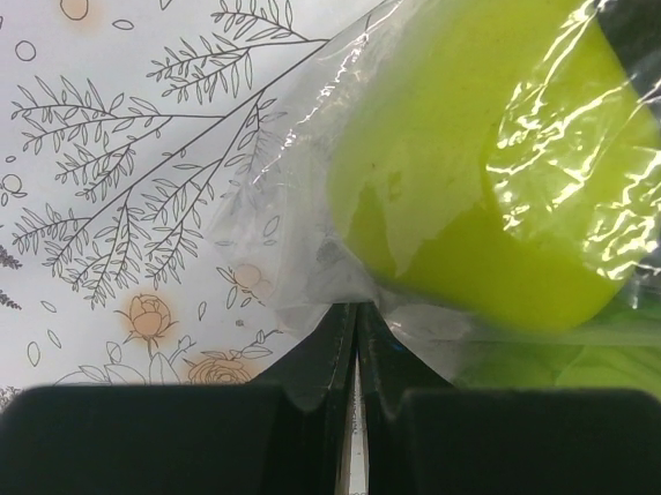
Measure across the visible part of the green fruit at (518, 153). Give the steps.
True span ≈ 6.6 cm
Endpoints: (431, 296), (597, 24)
Span in pixels = √((597 − 431)² + (296 − 24)²) = 319 px
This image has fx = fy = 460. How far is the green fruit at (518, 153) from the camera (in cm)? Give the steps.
Distance = focal length × true span ÷ span in pixels = 460 × 6.6 ÷ 319 = 9.5 cm
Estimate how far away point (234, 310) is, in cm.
17.1
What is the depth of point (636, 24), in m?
0.095
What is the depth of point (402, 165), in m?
0.094
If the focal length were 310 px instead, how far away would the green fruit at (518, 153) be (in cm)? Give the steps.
Distance = focal length × true span ÷ span in pixels = 310 × 6.6 ÷ 319 = 6.4 cm
